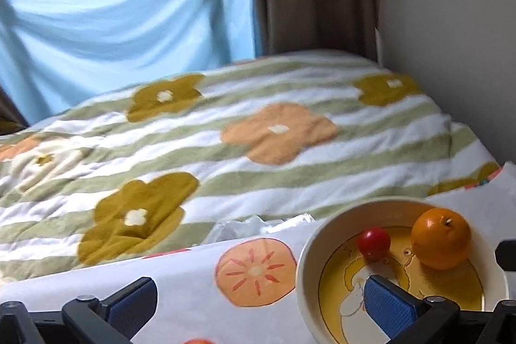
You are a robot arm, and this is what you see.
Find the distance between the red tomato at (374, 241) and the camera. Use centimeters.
Estimated at 31.0 centimeters.

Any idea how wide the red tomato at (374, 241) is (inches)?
That'd be about 1.2 inches.

